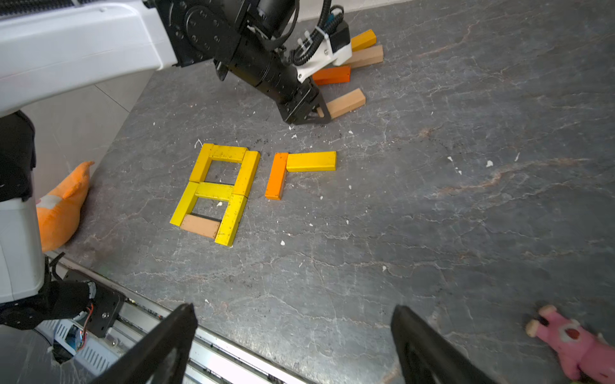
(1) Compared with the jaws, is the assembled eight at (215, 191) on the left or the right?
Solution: left
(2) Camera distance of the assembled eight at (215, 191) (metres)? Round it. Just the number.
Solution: 0.43
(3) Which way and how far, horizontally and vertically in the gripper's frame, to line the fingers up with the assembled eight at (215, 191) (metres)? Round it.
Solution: left by 0.16 / down by 0.10
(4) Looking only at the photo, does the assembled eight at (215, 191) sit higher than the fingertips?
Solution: yes
